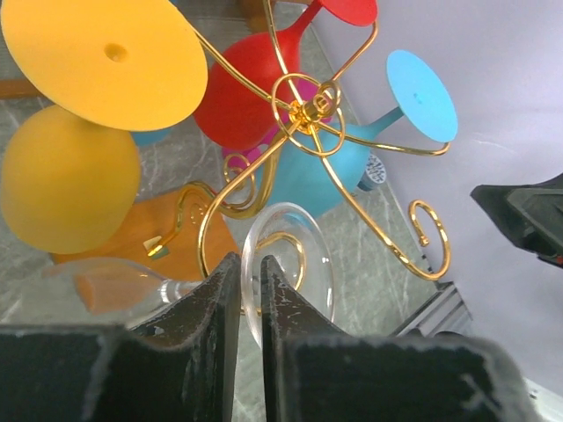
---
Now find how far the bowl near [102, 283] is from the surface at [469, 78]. ~0.698 meters
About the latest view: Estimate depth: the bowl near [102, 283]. ~0.392 meters
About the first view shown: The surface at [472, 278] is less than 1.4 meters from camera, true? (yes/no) yes
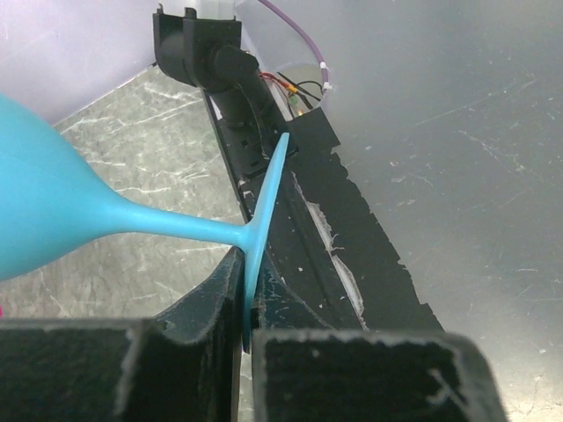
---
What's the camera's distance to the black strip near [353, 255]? ~0.344 meters
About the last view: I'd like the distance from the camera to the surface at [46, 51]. ~0.604 meters
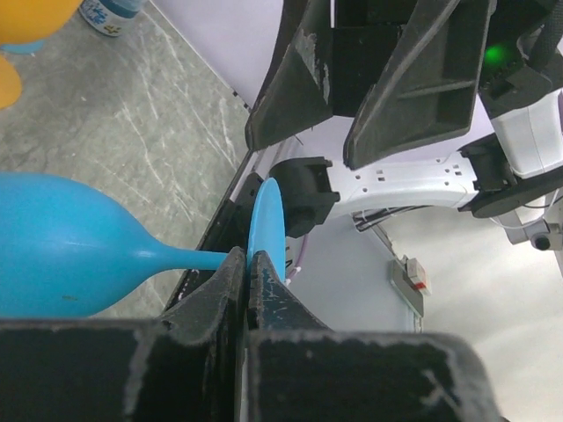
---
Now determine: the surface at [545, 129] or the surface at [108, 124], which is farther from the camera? the surface at [108, 124]
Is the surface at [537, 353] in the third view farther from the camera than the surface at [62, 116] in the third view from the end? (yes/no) yes
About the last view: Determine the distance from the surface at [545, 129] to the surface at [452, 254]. ~0.803 meters
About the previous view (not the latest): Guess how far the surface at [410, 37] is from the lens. ~0.456 meters
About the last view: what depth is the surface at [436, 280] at ~1.217 meters
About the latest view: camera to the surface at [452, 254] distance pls ~1.120 meters
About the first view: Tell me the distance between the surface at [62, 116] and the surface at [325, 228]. ~0.520 meters
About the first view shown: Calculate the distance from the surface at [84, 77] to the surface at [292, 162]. ~0.222 meters
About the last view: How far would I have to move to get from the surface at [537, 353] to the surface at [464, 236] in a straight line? ~0.729 meters
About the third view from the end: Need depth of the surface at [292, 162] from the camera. ~0.338 meters
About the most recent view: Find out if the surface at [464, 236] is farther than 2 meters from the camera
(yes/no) no
